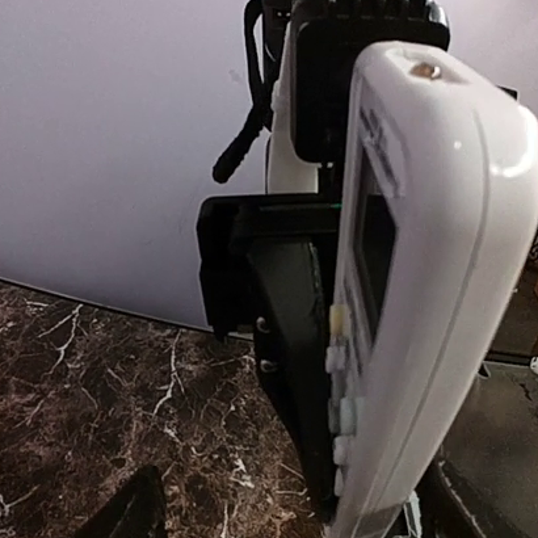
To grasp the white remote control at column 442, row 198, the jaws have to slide right.
